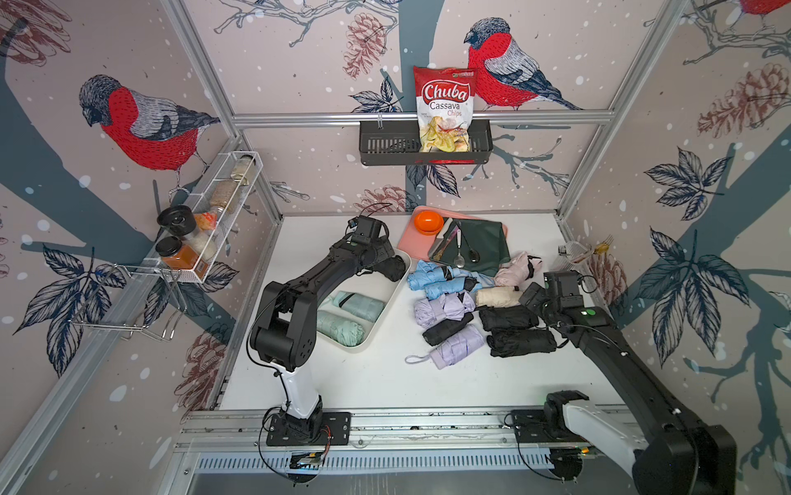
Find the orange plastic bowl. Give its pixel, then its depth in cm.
(427, 223), 114.5 cm
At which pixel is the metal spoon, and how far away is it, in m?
(459, 261), 1.078 m
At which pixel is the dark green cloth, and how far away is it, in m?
(481, 246), 1.105 m
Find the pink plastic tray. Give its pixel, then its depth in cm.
(419, 209), 123.8 cm
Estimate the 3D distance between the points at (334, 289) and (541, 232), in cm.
90.5
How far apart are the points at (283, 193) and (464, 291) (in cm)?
80.7
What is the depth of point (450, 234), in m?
1.16
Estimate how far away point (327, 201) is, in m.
1.24
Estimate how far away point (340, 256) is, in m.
0.65
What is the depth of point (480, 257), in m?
1.08
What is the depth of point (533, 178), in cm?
118.9
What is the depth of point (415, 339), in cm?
90.0
